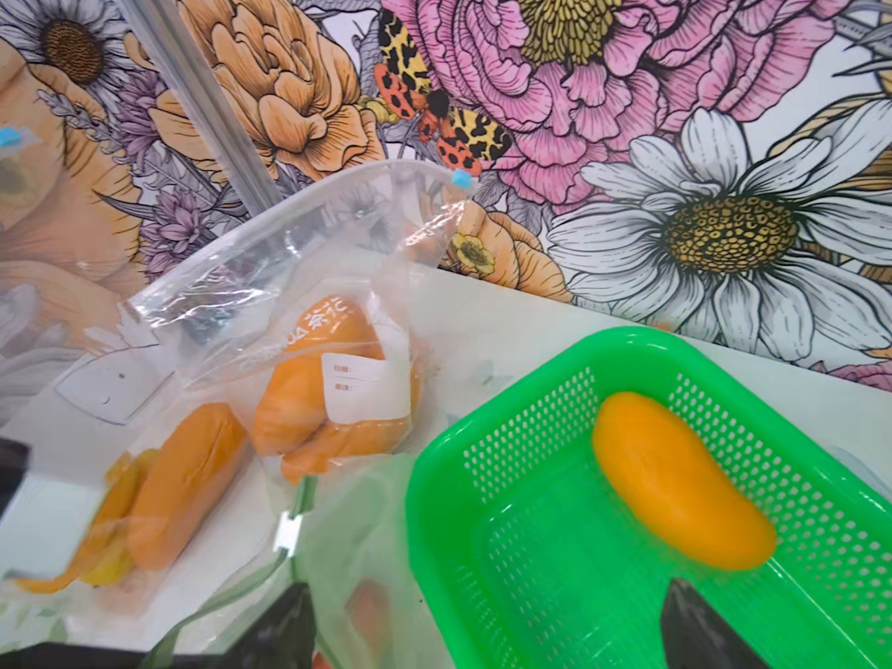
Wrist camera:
Relative to my fingers, the green basket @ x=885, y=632 is on my right.
The lateral shift required before the jaws line up with the orange mango @ x=659, y=467 is 13cm to the right.
The orange mango @ x=659, y=467 lies at roughly 33cm from the camera.
